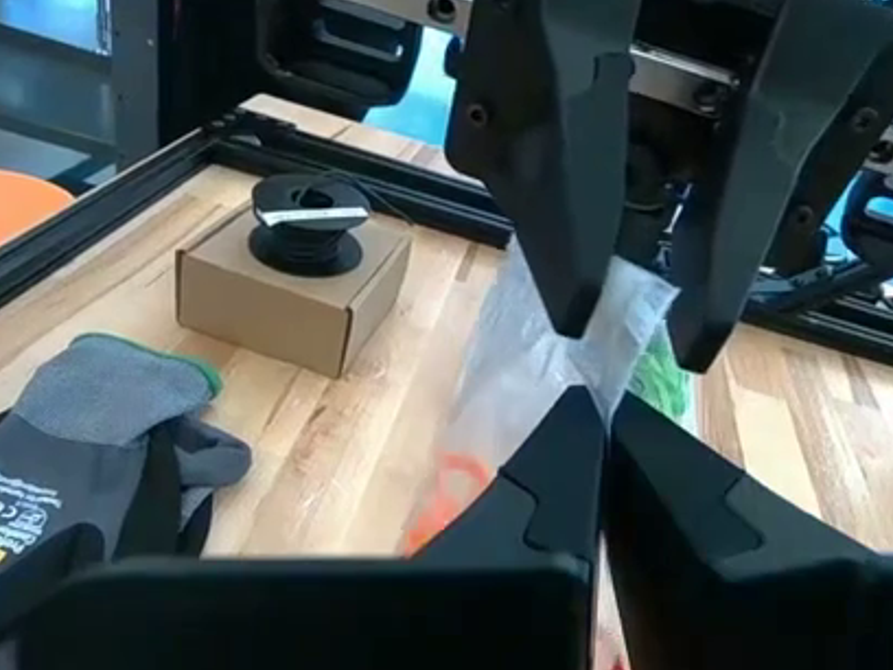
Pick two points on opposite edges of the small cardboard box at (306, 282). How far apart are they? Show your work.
True size ≈ 12.4 cm
Edge pixels: (189, 245), (389, 309)
Size in the image = sqrt((389 - 189)^2 + (309 - 245)^2) = 210 px
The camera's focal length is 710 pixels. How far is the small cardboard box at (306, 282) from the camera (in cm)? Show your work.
Depth = focal length * true size / size in the image = 710 * 12.4 / 210 = 41.9 cm
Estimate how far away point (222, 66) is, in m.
1.11
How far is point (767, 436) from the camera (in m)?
0.49
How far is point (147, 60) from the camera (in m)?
1.11
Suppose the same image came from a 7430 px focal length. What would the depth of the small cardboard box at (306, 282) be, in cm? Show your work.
Depth = focal length * true size / size in the image = 7430 * 12.4 / 210 = 438.7 cm
